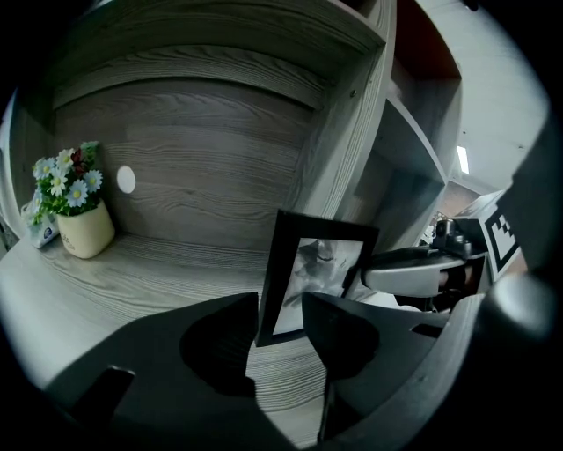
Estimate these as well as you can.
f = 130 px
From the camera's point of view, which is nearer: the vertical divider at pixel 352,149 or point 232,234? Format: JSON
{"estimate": "vertical divider at pixel 352,149"}
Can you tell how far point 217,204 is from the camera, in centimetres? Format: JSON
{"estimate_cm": 21.2}
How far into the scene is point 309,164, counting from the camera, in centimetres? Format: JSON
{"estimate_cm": 17.5}
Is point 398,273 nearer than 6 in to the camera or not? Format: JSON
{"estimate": true}
